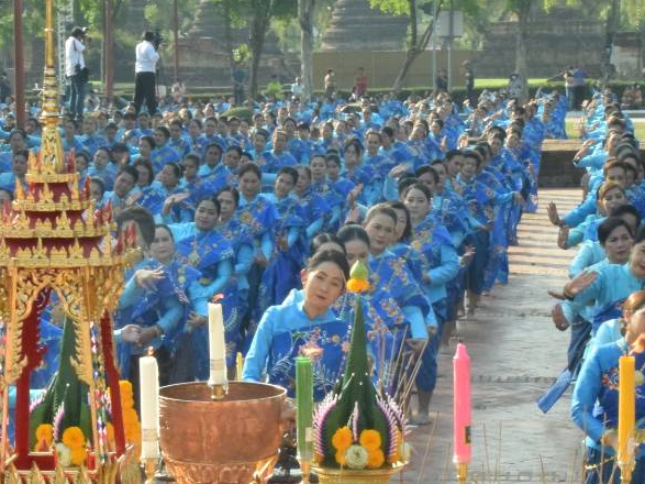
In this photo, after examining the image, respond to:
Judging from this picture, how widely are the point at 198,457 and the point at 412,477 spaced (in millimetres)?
6374

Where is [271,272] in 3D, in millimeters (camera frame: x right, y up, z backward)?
(-454, -272, -18455)

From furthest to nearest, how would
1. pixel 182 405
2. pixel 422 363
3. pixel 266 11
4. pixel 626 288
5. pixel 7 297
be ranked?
1. pixel 266 11
2. pixel 422 363
3. pixel 626 288
4. pixel 182 405
5. pixel 7 297

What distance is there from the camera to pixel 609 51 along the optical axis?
71185 mm

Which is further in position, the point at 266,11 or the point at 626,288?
the point at 266,11

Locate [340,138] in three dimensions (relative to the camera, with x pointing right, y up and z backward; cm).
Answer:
(25, 150, -2984)

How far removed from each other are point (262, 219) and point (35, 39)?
60653 millimetres

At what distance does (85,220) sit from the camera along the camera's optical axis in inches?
197

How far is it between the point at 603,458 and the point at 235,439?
10.6ft

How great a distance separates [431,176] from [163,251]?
644 centimetres

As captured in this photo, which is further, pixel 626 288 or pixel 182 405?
pixel 626 288

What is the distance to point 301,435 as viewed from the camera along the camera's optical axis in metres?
7.62

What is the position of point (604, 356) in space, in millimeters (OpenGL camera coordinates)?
(1289, -524, -9365)

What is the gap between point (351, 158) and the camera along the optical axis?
85.1 ft

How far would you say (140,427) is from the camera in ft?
20.0

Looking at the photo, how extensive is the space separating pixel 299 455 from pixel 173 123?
86.5ft

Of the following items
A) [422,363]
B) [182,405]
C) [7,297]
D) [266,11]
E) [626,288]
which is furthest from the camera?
[266,11]

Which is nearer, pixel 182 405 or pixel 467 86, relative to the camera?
pixel 182 405

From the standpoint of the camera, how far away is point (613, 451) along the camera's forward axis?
9497 mm

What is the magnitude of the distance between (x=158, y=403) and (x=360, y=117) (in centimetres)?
3257

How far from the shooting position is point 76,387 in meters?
5.11

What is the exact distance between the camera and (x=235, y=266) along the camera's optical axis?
56.9 feet

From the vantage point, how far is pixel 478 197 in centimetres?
2321
